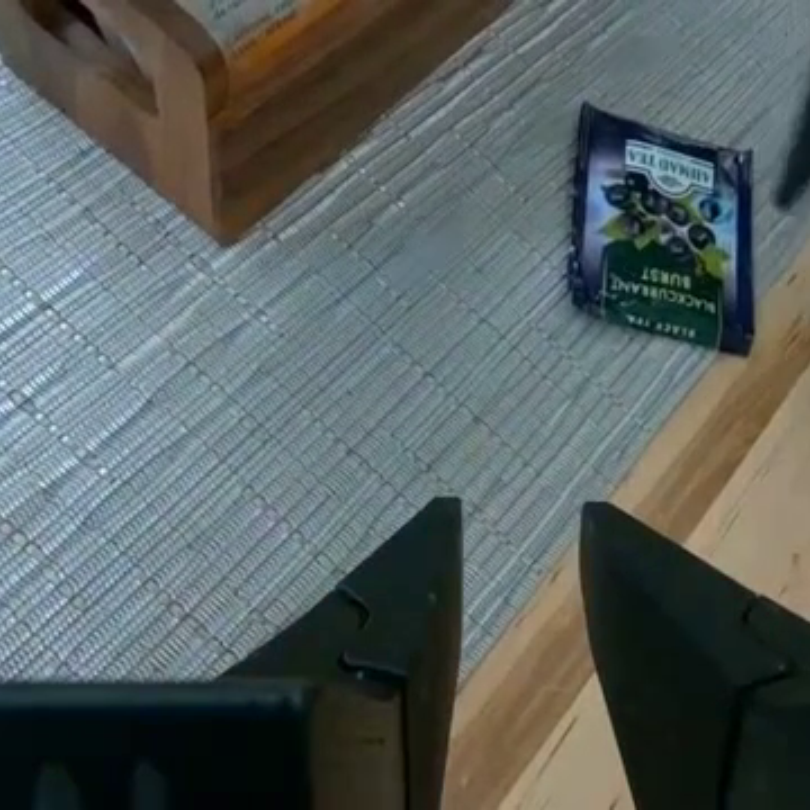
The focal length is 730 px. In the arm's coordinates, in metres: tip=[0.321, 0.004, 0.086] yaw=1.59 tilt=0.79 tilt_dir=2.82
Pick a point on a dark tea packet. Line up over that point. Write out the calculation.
Dark tea packet: pixel (660, 262)
Spot straight below the gripper: (406, 605)
Gap right in the picture ≈ 0.075 m
Gap up in the picture ≈ 0.107 m
Picture right, in the arm's axes = (cos(yaw), sin(yaw)) = (cos(1.59), sin(1.59)) = (-0.019, 1.000)
Picture up, in the arm's axes = (-sin(yaw), cos(yaw)) = (-1.000, -0.019)
Move = gap right × picture right + gap up × picture up = 0.075 × (-0.019, 1.000) + 0.107 × (-1.000, -0.019) = (-0.108, 0.073) m
Goal = tip + move = (0.321, 0.004) + (-0.108, 0.073) = (0.213, 0.077) m
Distance to move = √((-0.108)² + 0.073²) = 0.130 m
Already lined up (within 0.02 m)? 0.130 ≥ 0.02, so no
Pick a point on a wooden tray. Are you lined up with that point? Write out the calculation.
Wooden tray: pixel (226, 124)
Spot straight below the gripper: (406, 605)
Gap right in the picture ≈ -0.055 m
Gap up in the picture ≈ 0.092 m
Picture right, in the arm's axes = (cos(yaw), sin(yaw)) = (cos(1.59), sin(1.59)) = (-0.019, 1.000)
Picture up, in the arm's axes = (-sin(yaw), cos(yaw)) = (-1.000, -0.019)
Move = gap right × picture right + gap up × picture up = -0.055 × (-0.019, 1.000) + 0.092 × (-1.000, -0.019) = (-0.091, -0.057) m
Goal = tip + move = (0.321, 0.004) + (-0.091, -0.057) = (0.230, -0.053) m
Distance to move = √((-0.091)² + (-0.057)²) = 0.107 m
Lined up (within 0.02 m)? 0.107 ≥ 0.02, so no
